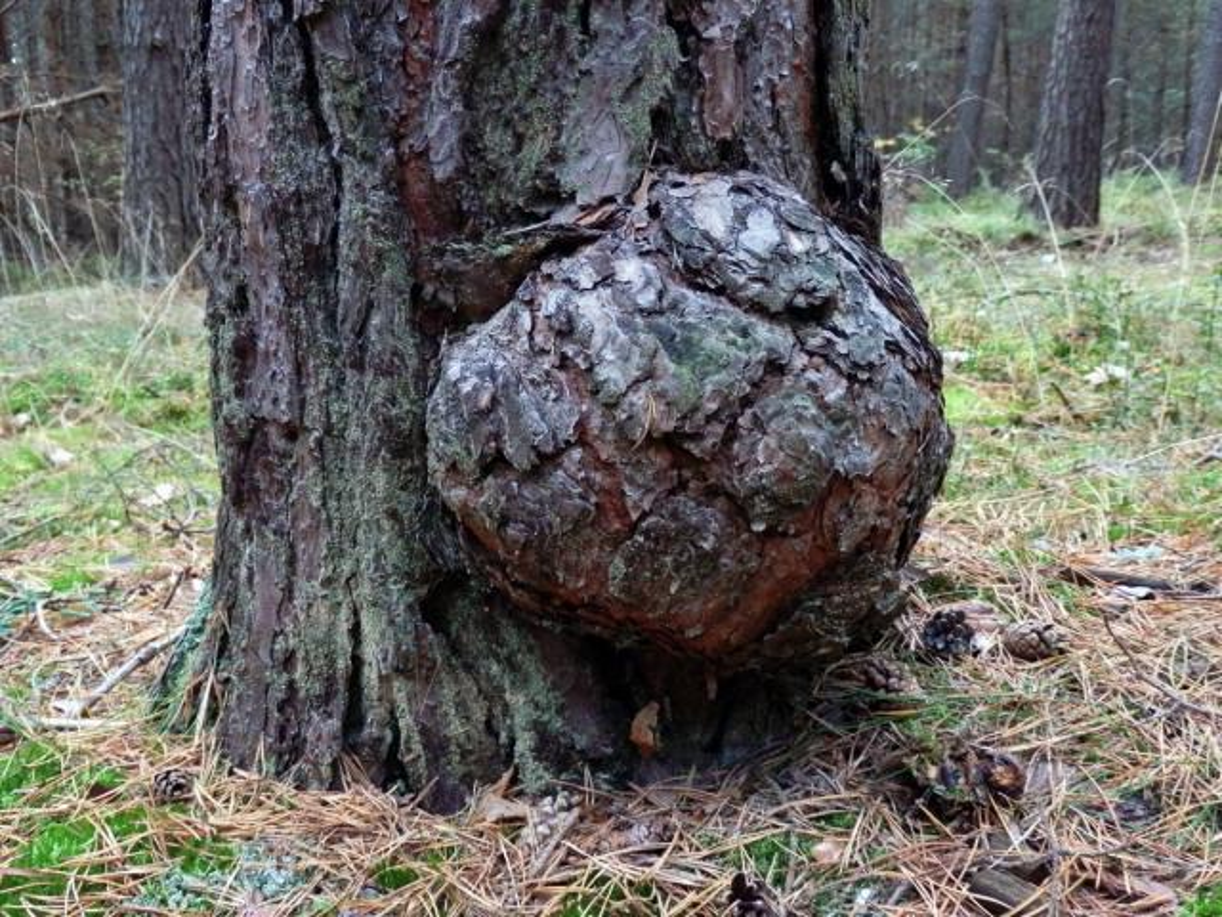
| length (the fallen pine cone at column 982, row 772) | 43 mm |
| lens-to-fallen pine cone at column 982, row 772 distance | 761 mm |
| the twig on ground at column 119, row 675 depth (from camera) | 951 mm |
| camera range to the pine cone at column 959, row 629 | 912 mm |
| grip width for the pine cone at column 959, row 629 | 31 mm |
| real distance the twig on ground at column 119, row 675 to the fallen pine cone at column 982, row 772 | 518 mm |
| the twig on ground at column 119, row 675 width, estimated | 8 mm |
